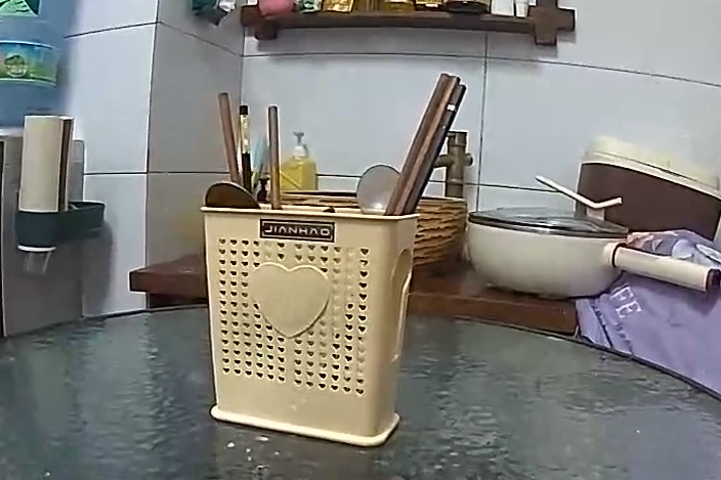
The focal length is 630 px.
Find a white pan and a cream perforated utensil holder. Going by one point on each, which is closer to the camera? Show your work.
White pan: pixel (518, 252), depth ≈ 98.2 cm
Cream perforated utensil holder: pixel (307, 289), depth ≈ 41.1 cm
Depths: 41.1 < 98.2
Closer to the camera: cream perforated utensil holder
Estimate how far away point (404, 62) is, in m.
1.371
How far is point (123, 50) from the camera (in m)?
1.084
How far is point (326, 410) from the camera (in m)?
0.433
